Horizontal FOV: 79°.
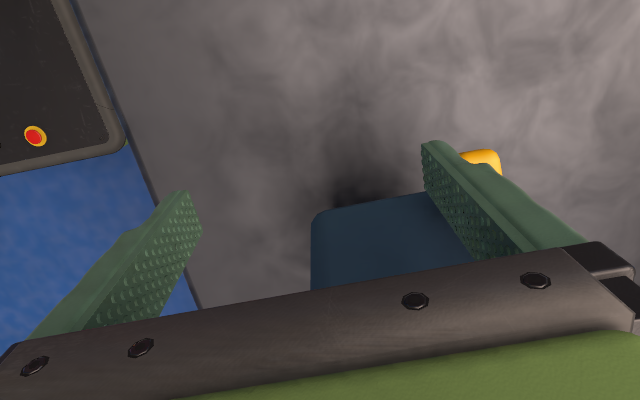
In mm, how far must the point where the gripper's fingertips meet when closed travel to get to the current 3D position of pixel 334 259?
69

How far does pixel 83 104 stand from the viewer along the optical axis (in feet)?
2.815

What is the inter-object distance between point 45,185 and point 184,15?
118.9 cm

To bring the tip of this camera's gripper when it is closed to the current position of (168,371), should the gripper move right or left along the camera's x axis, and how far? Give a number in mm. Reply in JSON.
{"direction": "left", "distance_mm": 19}

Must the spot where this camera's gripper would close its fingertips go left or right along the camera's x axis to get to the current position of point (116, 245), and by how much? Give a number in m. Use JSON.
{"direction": "left", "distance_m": 0.068}

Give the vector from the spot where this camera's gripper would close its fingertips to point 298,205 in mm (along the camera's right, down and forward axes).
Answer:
(-16, 11, 202)

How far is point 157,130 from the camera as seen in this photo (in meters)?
0.353

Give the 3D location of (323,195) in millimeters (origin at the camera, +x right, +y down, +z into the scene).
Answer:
(3, -4, 383)

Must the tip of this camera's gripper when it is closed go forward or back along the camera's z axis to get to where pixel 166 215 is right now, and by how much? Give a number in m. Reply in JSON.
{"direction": "back", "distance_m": 0.028}

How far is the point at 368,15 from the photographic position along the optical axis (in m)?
0.317

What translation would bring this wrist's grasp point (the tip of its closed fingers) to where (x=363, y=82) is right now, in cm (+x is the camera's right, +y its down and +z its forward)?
(4.4, -9.8, 15.4)

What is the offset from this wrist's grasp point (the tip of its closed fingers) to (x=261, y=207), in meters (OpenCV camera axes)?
(-0.053, 0.013, 0.202)

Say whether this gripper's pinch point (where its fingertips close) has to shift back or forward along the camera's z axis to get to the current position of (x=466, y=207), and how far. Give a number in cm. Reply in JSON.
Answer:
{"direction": "back", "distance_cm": 5.9}

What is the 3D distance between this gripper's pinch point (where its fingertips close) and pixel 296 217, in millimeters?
209

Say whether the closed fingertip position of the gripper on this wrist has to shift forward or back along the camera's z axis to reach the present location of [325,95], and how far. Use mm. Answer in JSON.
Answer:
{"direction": "forward", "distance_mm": 158}

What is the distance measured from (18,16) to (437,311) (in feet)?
3.396

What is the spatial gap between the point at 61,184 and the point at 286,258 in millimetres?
1132

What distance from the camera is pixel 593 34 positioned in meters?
0.327

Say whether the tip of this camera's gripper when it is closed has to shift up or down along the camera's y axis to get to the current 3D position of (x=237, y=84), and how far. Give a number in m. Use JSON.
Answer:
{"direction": "up", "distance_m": 0.096}

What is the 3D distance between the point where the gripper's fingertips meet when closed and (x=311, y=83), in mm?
181
